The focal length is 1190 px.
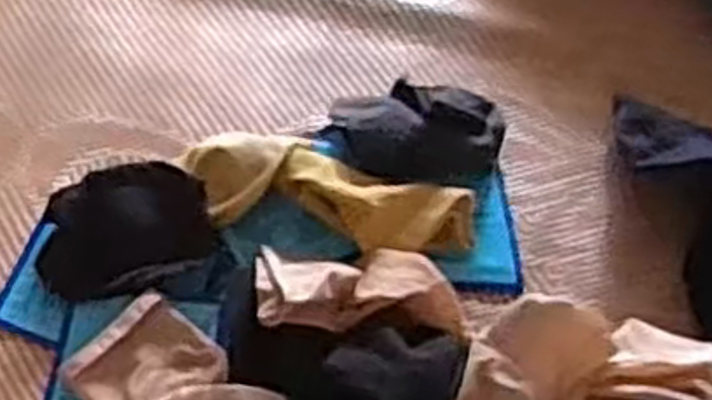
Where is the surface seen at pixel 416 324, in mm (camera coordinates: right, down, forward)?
(31, 65, 635)

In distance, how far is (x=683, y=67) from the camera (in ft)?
2.684

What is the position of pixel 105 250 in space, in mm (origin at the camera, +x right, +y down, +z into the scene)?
(-138, 28, 646)

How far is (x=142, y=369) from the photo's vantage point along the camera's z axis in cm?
61.8

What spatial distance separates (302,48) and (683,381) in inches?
12.29

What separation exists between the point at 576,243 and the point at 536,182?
4.8cm

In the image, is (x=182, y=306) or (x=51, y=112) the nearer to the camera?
(x=182, y=306)

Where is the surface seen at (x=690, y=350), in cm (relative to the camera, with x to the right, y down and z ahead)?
(17.3, 7.8, 64.6)

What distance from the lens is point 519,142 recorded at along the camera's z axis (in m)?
0.754

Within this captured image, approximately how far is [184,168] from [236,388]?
139 mm

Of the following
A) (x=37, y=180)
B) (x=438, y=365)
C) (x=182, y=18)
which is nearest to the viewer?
(x=438, y=365)

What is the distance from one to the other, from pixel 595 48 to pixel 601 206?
14.9 centimetres

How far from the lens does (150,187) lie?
65.9cm

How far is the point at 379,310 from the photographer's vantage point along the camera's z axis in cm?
62.7

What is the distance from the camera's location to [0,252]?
656 mm

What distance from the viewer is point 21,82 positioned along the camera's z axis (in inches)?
28.36

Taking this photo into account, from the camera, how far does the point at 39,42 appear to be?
739mm

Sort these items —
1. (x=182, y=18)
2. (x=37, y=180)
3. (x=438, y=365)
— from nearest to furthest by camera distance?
(x=438, y=365) < (x=37, y=180) < (x=182, y=18)

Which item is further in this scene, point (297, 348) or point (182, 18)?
point (182, 18)

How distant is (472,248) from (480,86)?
0.136 meters

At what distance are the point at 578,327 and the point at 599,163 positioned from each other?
17.4 centimetres

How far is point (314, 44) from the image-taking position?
77.7 cm

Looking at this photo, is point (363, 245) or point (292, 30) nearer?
point (363, 245)
